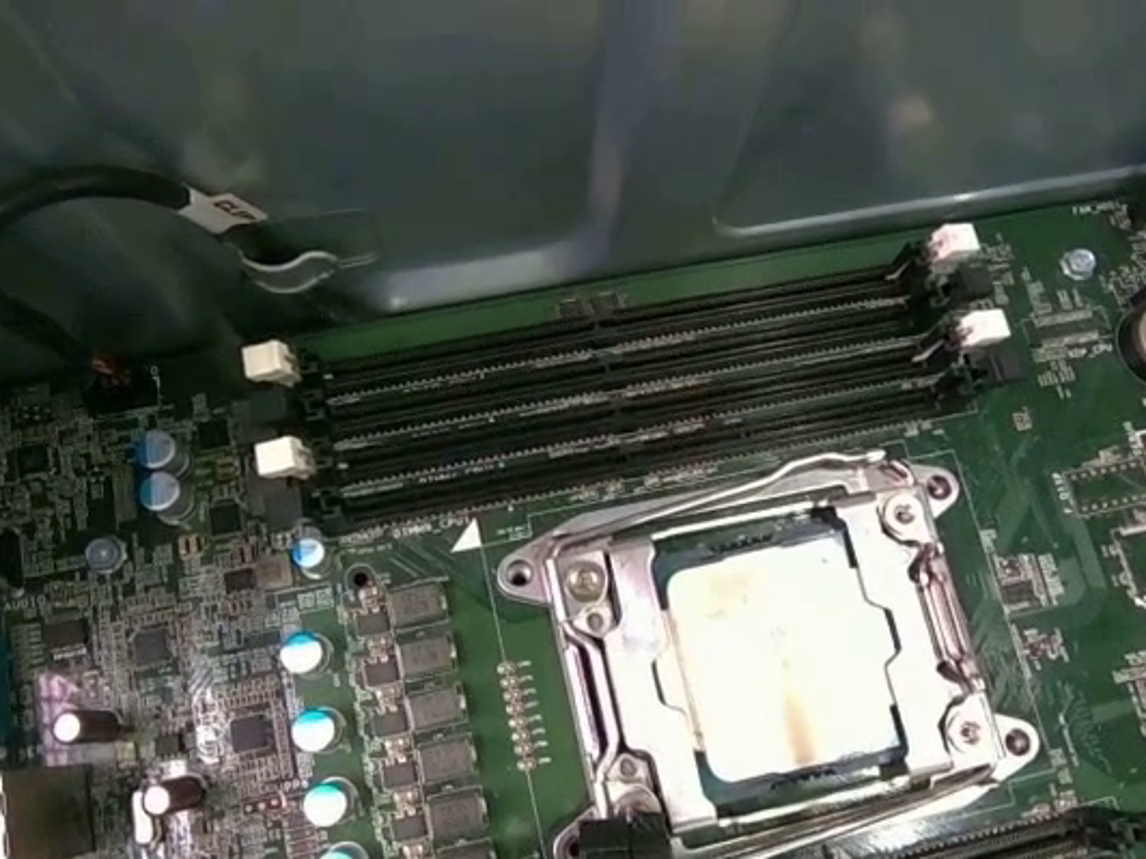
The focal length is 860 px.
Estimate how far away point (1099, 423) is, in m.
0.195
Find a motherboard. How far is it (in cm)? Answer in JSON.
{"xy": [343, 575], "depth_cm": 17.6}
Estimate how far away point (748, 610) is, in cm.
17.2
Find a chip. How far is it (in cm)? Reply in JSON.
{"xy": [457, 817], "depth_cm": 16.0}
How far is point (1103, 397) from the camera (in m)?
0.197
